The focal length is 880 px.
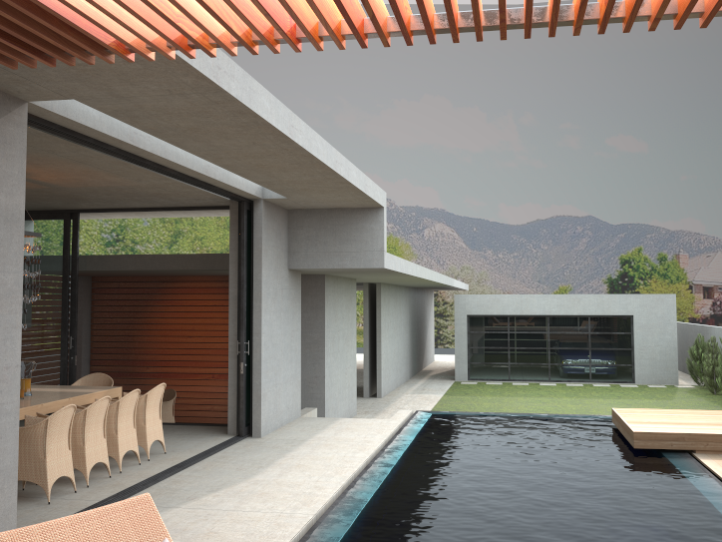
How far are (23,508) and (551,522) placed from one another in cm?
458

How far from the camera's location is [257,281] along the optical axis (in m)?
12.1

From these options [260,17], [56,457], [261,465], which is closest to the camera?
[260,17]

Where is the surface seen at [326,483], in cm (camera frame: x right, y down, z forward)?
(-35, 215, 905)

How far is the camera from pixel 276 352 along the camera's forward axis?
12.9 m

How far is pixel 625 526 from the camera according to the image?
7.46 meters

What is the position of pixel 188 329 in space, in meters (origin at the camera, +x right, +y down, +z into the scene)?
(-3.33, 1.13, 16.98)

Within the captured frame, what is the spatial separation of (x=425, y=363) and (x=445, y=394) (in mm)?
10286

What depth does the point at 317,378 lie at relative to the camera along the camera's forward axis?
16.2 m

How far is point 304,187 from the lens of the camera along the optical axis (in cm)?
1096

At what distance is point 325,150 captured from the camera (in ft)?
30.0

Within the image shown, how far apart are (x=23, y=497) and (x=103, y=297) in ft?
31.1

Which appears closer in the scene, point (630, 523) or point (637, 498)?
point (630, 523)

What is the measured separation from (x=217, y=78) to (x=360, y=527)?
3853 millimetres

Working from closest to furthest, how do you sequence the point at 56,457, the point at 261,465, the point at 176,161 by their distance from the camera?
the point at 56,457 → the point at 176,161 → the point at 261,465

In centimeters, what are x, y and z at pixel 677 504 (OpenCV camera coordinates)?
(289, 213, 827)

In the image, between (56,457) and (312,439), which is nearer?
(56,457)

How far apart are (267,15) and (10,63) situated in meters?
1.63

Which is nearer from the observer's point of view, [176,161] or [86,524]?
[86,524]

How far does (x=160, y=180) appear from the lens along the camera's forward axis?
10.3 meters

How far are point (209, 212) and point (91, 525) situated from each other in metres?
11.2

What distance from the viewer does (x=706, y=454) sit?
10915mm

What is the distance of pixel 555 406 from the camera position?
70.1 feet
